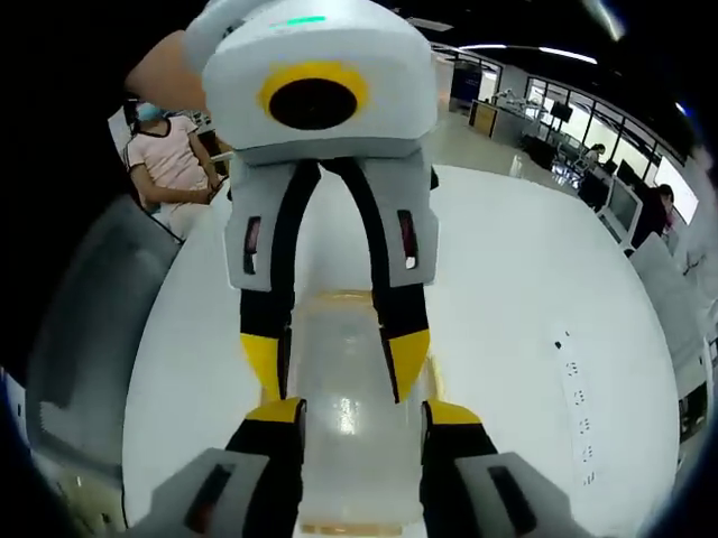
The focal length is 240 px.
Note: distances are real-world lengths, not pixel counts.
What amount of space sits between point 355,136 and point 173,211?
3.380ft

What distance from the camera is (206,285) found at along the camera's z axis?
284mm

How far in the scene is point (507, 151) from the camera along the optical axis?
304.5cm

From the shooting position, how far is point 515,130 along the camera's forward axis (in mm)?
2994

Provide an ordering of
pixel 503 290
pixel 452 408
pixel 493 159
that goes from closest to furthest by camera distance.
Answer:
pixel 452 408 → pixel 503 290 → pixel 493 159

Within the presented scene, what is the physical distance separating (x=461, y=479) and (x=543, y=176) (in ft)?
13.891

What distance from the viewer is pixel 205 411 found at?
0.602ft

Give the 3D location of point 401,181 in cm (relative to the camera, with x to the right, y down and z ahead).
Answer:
(1.7, -4.6, 9.3)

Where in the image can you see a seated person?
[167,163]

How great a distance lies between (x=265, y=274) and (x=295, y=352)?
0.511 ft

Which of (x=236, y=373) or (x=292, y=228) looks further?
(x=236, y=373)

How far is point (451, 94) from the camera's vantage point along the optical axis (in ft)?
12.824

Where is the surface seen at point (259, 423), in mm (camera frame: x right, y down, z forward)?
(-40, 54, 77)

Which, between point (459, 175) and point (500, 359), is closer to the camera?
point (500, 359)

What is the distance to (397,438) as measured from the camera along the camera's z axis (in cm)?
18.2

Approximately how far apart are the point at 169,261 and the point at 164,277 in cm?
3.5

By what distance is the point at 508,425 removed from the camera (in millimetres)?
179

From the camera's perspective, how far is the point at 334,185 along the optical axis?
441mm
